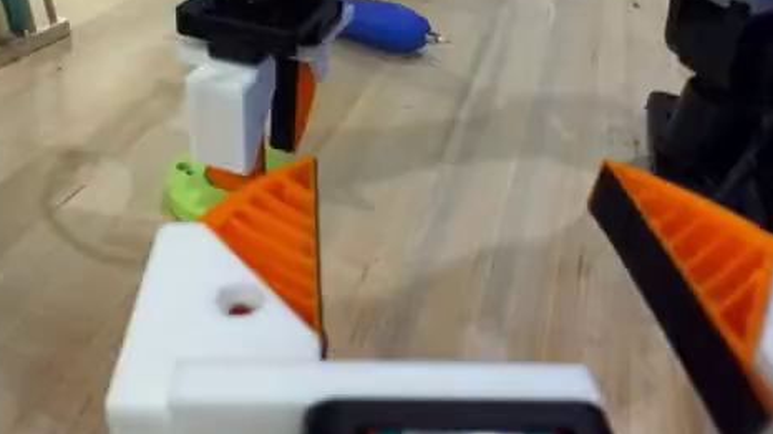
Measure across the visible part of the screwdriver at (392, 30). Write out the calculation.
Physical span: about 4.9 cm
Edges: (388, 52), (398, 3)
Apparent span = sqrt((398 - 388)^2 + (52 - 3)^2) = 50 px
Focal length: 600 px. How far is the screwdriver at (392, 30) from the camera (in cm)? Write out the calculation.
Depth = focal length * physical span / apparent span = 600 * 4.9 / 50 = 58.8 cm
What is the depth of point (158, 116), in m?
0.508
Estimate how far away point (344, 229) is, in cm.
40.7
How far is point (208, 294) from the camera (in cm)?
13.4
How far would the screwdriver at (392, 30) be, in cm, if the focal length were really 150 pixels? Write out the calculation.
Depth = focal length * physical span / apparent span = 150 * 4.9 / 50 = 14.7 cm
